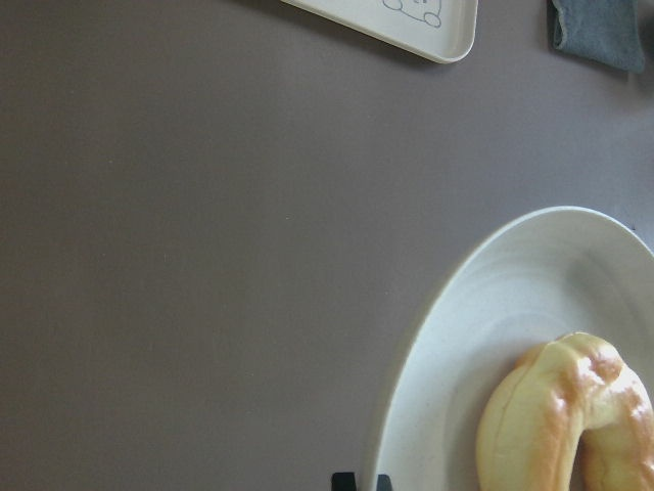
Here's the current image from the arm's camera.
Find the distance between the surface at column 82, row 450 and the surface at column 457, row 53. Tell me briefly.
Estimated: 42.2 cm.
50 cm — is the surface at column 290, row 476 closer than that to the camera? Return a boolean.
True
Depth of the surface at column 457, row 53 from the viewer? Tell me briefly.
42.5 cm.
Work out how far the surface at column 431, row 243 is from the camera's viewpoint. Tell me briefly.
Around 40.5 cm.
